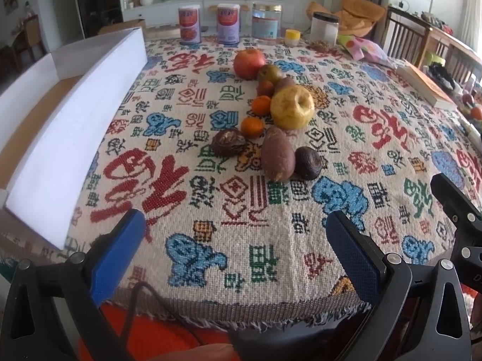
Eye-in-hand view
Query: Would you mind estimating how wide the big yellow apple at <292, 107> is, in inches?
Result: 2.5 in
Query: As seen in the photo, which lies farther from the camera: the big yellow apple at <292, 107> or the red apple at <249, 63>?
Result: The red apple
Query: Report the point-to-point distance between the big yellow apple at <292, 107> and the brown sweet potato at <278, 154>. In inches, please.
Result: 3.2 in
Query: What's the z-distance of the white cardboard box from the camera, in inches?
Result: 7.6 in
